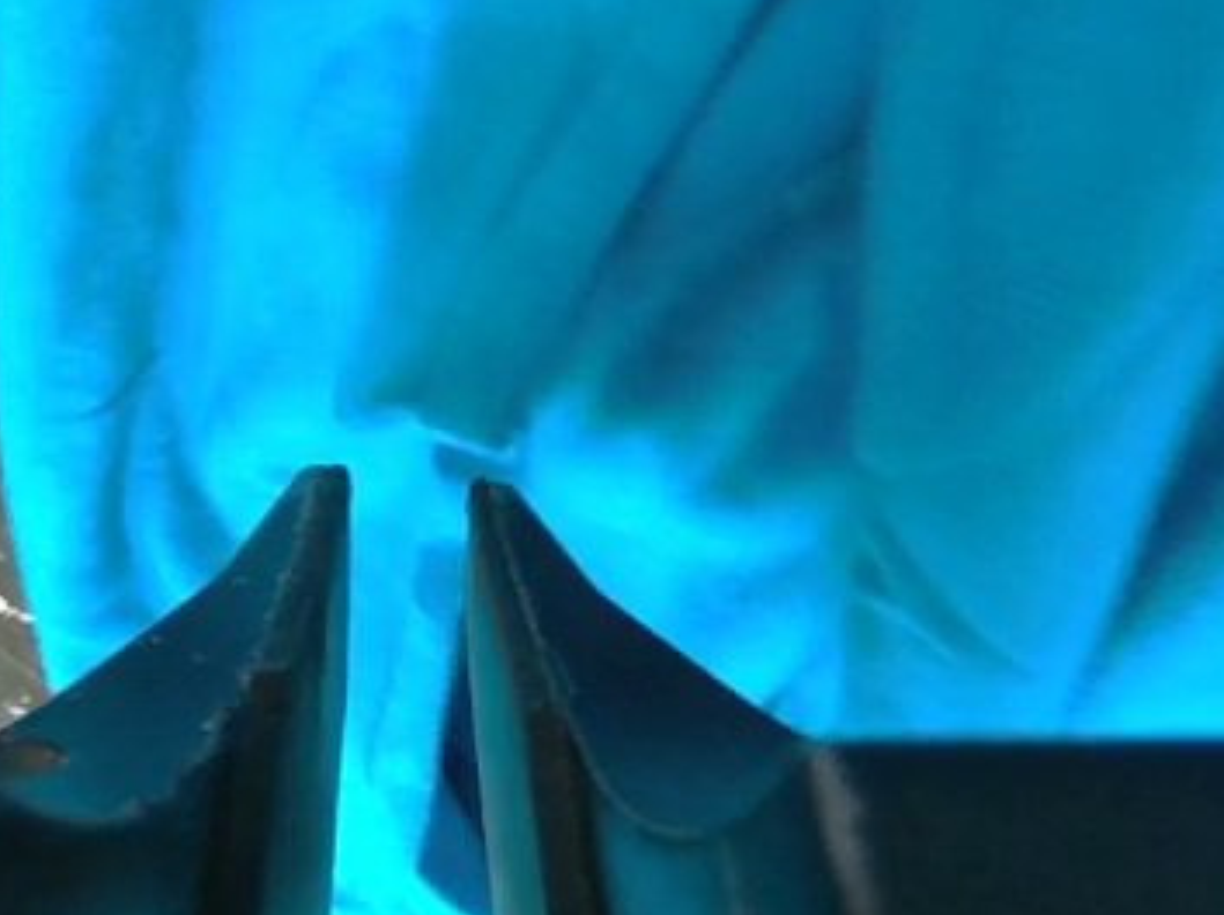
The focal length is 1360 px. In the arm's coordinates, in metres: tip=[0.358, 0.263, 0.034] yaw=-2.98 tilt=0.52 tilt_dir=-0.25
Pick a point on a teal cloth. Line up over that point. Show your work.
Teal cloth: pixel (792, 25)
Spot straight below the gripper: (439, 457)
Offset right in the picture ≈ 0.030 m
Offset up in the picture ≈ 0.057 m
Picture right, in the arm's axes = (cos(yaw), sin(yaw)) = (cos(-2.98), sin(-2.98)) = (-0.987, -0.161)
Picture up, in the arm's axes = (-sin(yaw), cos(yaw)) = (0.161, -0.987)
Move = offset right * picture right + offset up * picture up = 0.030 * (-0.987, -0.161) + 0.057 * (0.161, -0.987) = (-0.020, -0.061) m
Target = tip + move = (0.358, 0.263) + (-0.020, -0.061) = (0.338, 0.202) m
Length of the move = sqrt((-0.020)^2 + (-0.061)^2) = 0.064 m
Lined up to begin with (within 0.02 m)? 0.064 >= 0.02, so no
